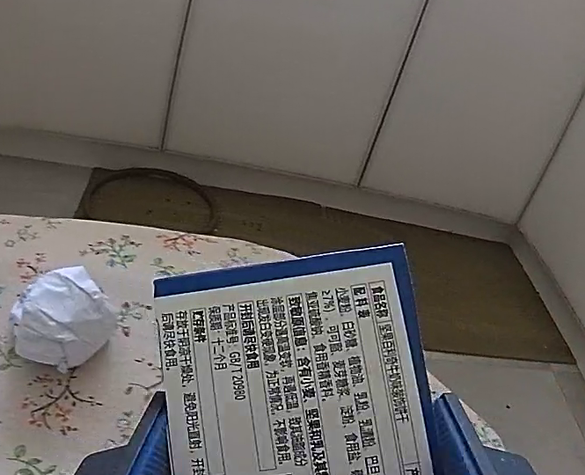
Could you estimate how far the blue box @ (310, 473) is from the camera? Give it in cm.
roughly 10.1cm

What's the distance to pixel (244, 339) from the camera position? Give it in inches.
roughly 4.4in

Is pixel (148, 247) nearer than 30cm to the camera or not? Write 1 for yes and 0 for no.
0

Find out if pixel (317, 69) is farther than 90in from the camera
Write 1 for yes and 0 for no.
0

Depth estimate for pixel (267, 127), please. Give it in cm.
roughly 102.1cm

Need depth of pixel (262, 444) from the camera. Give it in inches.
roughly 4.0in

